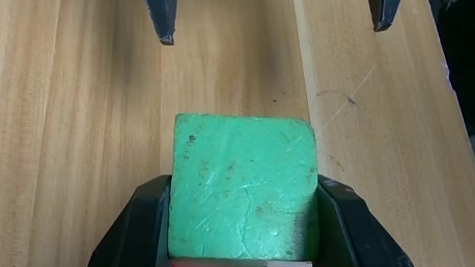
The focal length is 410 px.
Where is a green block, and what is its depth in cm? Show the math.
Location: (246, 172)
Edge pixels: (171, 189), (314, 196)
Size in the image = √((314 - 171)² + (196 - 189)²) = 143 px
Real size ≈ 3.8 cm
Depth = focal length · real size / size in the image = 410 · 3.8 / 143 = 10.9 cm
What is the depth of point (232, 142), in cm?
11.3
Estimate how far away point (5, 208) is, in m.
0.19
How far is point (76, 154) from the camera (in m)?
0.21
